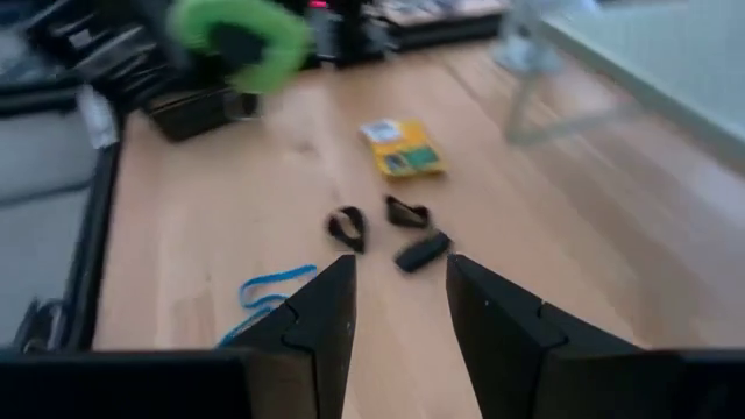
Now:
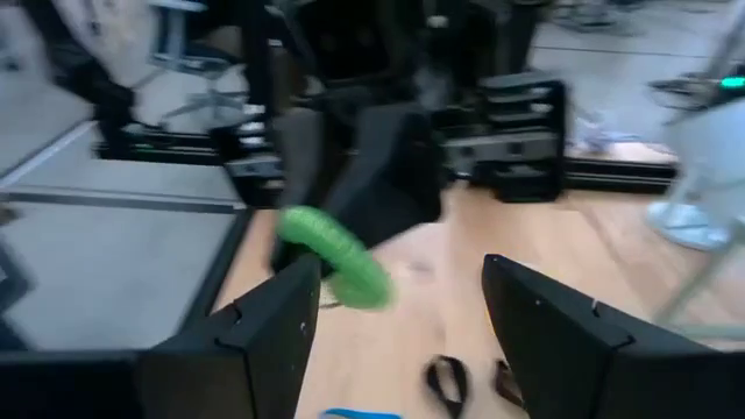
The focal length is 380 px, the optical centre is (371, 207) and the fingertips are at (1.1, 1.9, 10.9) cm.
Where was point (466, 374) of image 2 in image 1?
[362, 216]
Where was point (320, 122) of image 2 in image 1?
out of view
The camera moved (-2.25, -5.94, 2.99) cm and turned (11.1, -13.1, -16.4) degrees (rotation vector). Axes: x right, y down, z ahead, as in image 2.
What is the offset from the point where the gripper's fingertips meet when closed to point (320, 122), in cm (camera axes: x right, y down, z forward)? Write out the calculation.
Same point in image 1: out of view, so can't triangulate
Depth ≈ 17.2 cm
Right of the camera = (x - centre x) · depth / focal length = (320 - 371) · 17.2 / 380 = -2.3 cm
Down from the camera = (y - centre y) · depth / focal length = (122 - 207) · 17.2 / 380 = -3.8 cm
From the fingertips = (right, down, depth) - fingertips = (-2.3, -3.8, 17.2) - (1.1, 1.9, 10.9) = (-3.4, -5.7, 6.3) cm
Between the fingers? no
